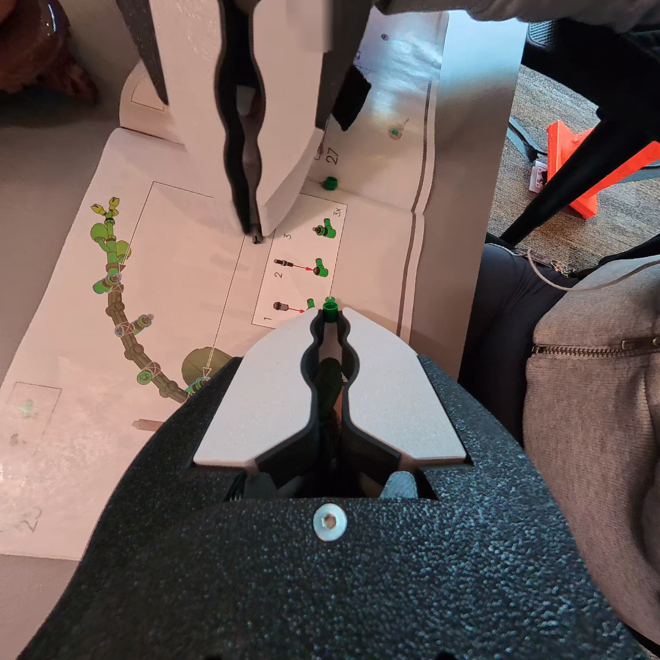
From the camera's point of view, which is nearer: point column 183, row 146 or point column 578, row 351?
point column 183, row 146
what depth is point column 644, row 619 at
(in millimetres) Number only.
169
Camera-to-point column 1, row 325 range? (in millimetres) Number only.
123
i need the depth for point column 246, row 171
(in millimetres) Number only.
159
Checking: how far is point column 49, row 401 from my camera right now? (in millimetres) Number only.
120
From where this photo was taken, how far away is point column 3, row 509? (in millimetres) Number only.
110
